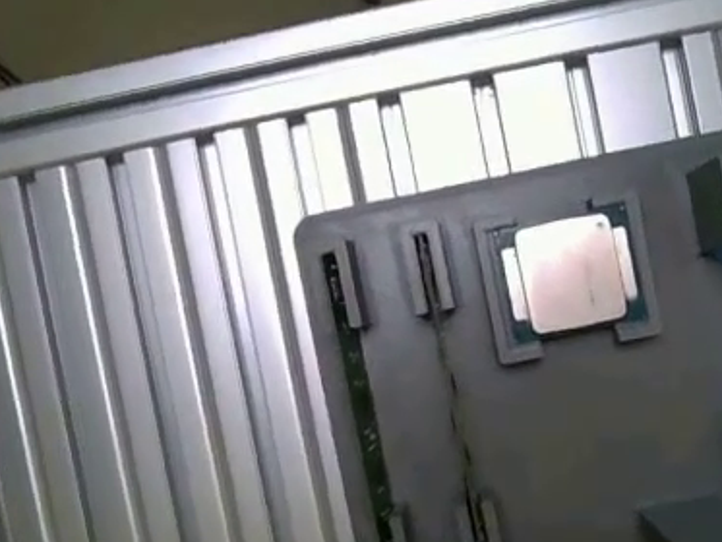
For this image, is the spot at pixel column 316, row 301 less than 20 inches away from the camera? yes
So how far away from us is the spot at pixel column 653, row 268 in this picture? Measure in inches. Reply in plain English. That's 11.8 inches.
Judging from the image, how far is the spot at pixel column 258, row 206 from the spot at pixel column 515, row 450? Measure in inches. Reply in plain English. 5.8 inches
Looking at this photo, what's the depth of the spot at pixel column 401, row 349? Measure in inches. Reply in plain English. It's roughly 12.2 inches from the lens.
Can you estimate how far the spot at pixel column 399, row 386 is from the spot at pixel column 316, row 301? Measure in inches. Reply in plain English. Just about 1.9 inches.
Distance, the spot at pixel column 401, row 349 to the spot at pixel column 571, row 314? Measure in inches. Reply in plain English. It comes to 2.7 inches.
